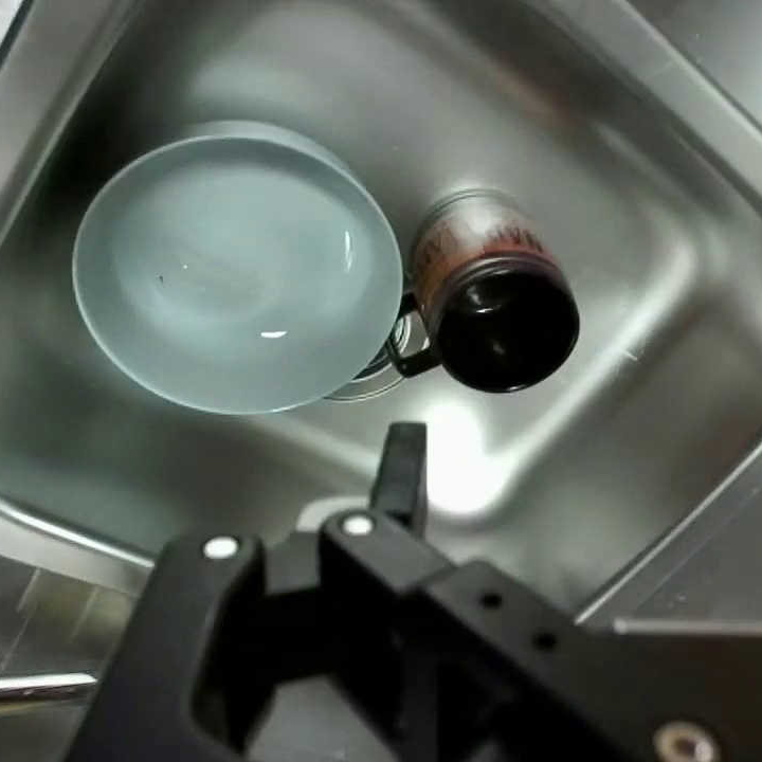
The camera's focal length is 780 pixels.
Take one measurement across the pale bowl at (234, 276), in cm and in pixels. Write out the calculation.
Physical size: about 18.6 cm
Edges: (72, 273), (402, 273)
Size in pixels = 402 - 72 = 330 px
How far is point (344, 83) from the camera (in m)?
0.457
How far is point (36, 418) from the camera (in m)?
0.465
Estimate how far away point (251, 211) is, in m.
0.485
